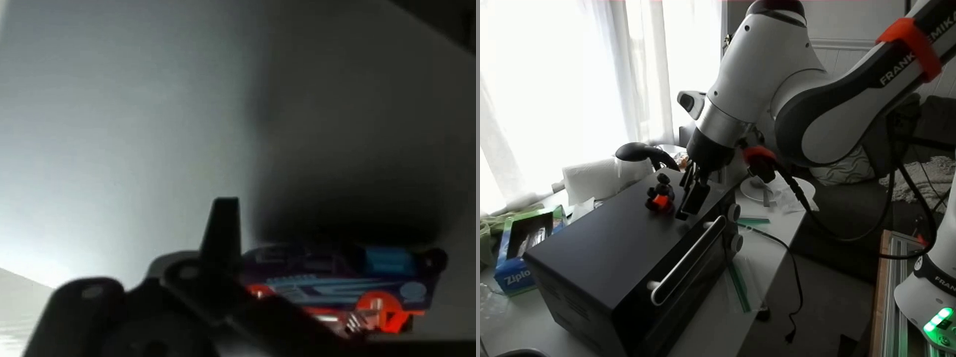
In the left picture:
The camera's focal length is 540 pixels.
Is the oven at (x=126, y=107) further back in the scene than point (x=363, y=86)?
yes
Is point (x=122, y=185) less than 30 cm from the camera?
yes
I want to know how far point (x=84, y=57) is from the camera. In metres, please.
0.153 m
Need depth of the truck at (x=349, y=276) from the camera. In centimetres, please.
16.5 cm
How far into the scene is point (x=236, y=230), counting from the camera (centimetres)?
14.0 cm
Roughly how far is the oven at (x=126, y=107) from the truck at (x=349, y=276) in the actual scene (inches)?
3.4 in
